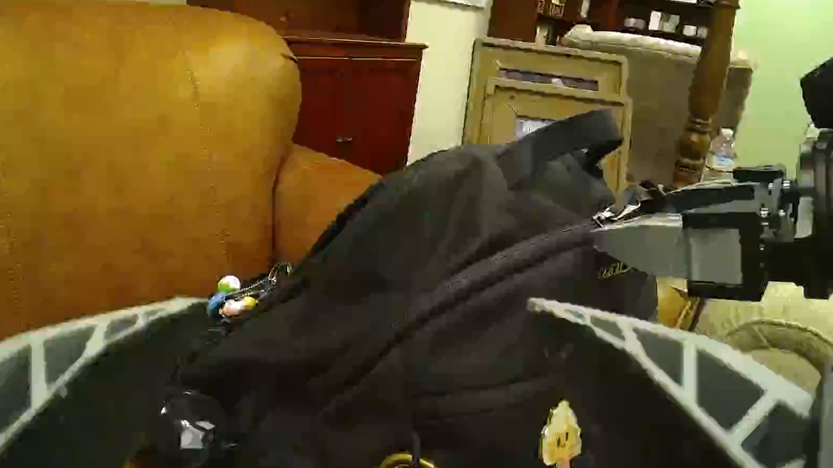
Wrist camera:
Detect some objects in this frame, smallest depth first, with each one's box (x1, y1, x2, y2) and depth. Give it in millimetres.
- wooden picture frame: [482, 78, 632, 193]; 986 mm
- clear plastic bottle: [702, 128, 736, 182]; 1091 mm
- wooden picture frame: [461, 38, 628, 144]; 1197 mm

